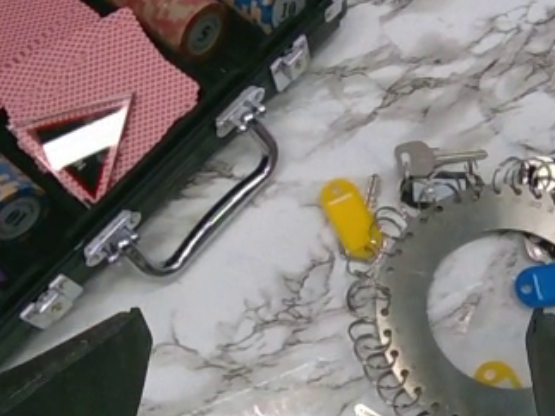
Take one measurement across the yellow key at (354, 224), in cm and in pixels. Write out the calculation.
True size ≈ 5.0 cm
Edge pixels: (332, 180), (370, 257)
Size in the image = √((370 − 332)² + (257 − 180)²) = 86 px
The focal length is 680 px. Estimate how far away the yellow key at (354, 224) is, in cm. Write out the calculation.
Depth = focal length × true size / size in the image = 680 × 5.0 / 86 = 39.5 cm
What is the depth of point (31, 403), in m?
0.098
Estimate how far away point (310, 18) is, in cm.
37.9
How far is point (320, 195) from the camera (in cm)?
38.2
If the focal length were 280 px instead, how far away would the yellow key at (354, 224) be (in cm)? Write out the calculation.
Depth = focal length × true size / size in the image = 280 × 5.0 / 86 = 16.3 cm
